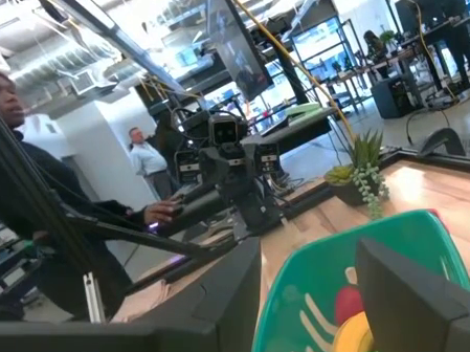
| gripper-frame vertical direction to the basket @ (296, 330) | down |
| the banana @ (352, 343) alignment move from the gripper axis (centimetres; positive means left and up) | (-5.4, -18.2) |
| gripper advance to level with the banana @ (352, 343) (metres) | 0.142 |
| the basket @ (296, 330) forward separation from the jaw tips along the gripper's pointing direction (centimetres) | 15.4 |
